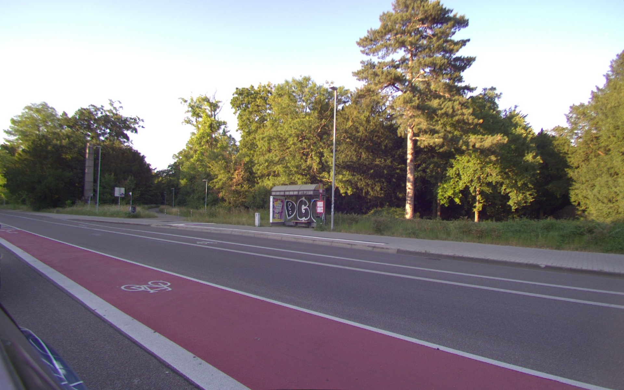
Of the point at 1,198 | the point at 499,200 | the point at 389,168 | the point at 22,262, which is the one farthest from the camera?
the point at 1,198

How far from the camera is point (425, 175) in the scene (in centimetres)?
4853

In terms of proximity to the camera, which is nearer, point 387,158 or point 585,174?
point 585,174

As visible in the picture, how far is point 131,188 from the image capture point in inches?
2240

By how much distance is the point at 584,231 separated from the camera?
1295 cm

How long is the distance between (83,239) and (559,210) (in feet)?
242

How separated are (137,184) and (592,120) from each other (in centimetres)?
6744

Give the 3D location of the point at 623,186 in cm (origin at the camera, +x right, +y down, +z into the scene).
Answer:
(2656, -65, 2718)

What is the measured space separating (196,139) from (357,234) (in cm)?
4185

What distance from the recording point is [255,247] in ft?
40.8

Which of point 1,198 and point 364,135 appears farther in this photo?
point 1,198

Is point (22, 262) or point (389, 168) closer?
point (22, 262)

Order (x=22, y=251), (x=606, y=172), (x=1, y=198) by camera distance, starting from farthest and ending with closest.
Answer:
(x=1, y=198)
(x=606, y=172)
(x=22, y=251)

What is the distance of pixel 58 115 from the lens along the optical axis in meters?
70.6

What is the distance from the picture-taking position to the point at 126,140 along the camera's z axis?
2527 inches

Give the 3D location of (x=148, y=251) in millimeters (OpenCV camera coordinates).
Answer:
(-5223, 1843, 10642)

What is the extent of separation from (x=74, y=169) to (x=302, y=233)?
58.0 meters

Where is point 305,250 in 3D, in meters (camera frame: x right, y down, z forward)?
(-0.05, 2.06, 12.21)

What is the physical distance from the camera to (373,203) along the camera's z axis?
45.0 m

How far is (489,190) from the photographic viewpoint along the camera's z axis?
40.4 meters

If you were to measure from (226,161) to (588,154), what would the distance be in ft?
138

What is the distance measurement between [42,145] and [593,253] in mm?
71826

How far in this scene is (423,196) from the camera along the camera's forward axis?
5684 cm
